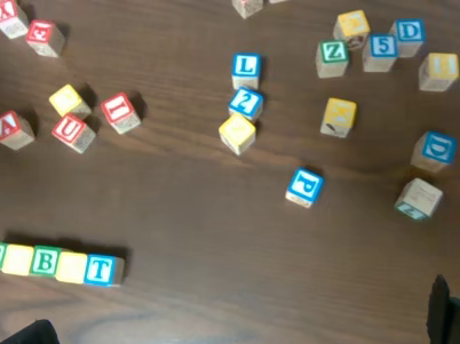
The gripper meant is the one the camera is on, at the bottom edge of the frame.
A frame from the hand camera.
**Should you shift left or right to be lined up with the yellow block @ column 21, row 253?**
Left.

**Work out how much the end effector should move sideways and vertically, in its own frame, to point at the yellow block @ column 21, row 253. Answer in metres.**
Left: 0.228 m and down: 0.138 m.

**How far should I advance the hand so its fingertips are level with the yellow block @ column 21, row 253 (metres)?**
0.260 m.

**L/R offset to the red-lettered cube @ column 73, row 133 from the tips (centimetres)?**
Left: 18.4 cm.

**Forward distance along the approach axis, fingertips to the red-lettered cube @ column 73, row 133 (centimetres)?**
34.1 cm.

